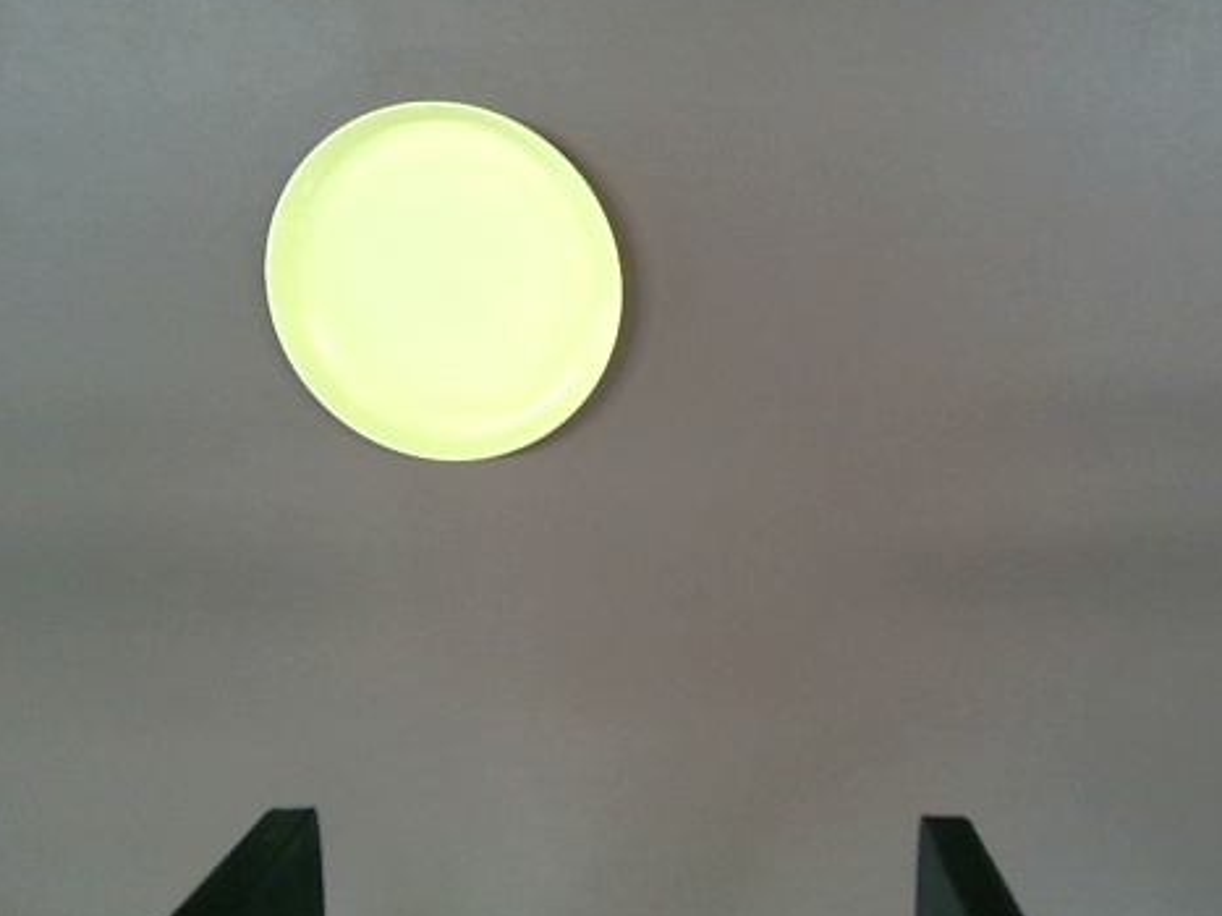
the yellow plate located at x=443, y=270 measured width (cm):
18.4
